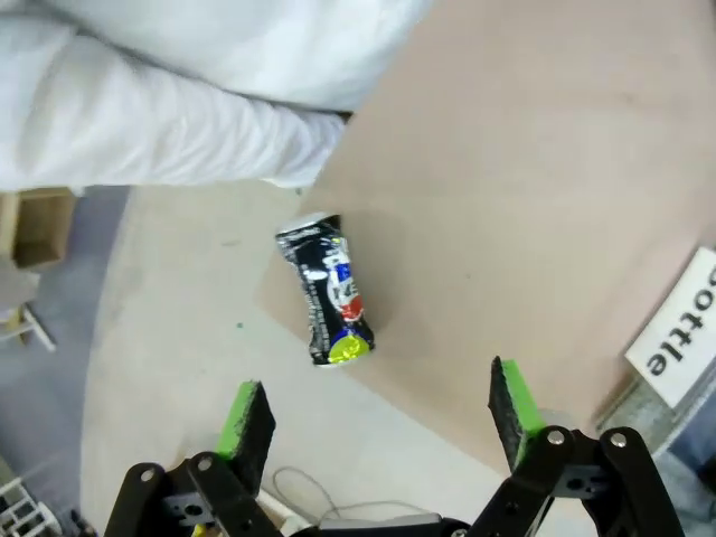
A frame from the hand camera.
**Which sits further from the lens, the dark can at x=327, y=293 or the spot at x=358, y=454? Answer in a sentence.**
Between the dark can at x=327, y=293 and the spot at x=358, y=454, the one that lies farther from the camera is the spot at x=358, y=454.

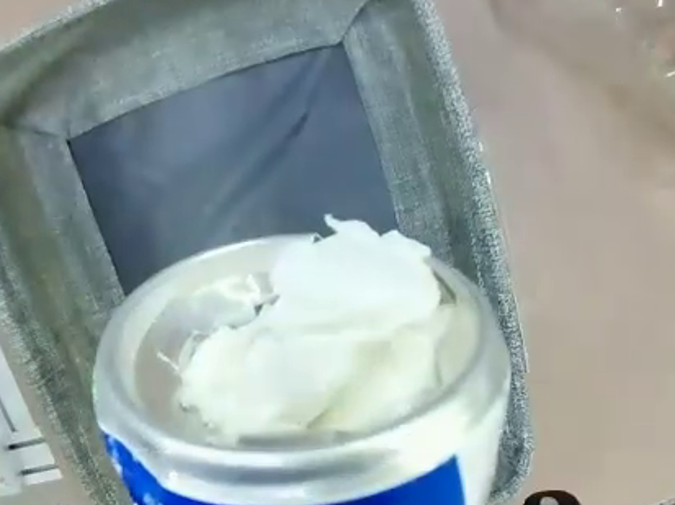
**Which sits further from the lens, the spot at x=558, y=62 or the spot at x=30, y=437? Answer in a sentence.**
Between the spot at x=558, y=62 and the spot at x=30, y=437, the one that lies farther from the camera is the spot at x=30, y=437.

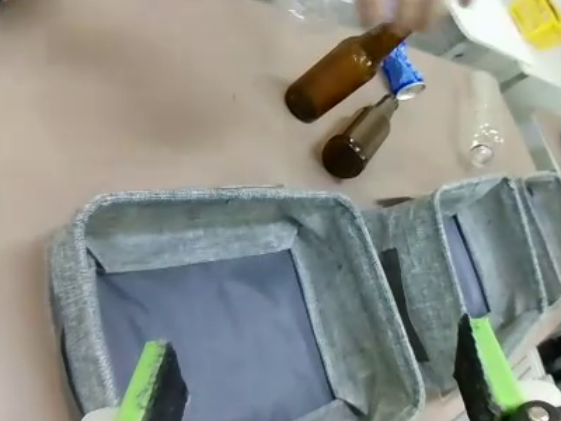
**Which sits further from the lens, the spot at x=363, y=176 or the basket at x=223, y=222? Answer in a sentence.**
Between the spot at x=363, y=176 and the basket at x=223, y=222, the one that lies farther from the camera is the spot at x=363, y=176.

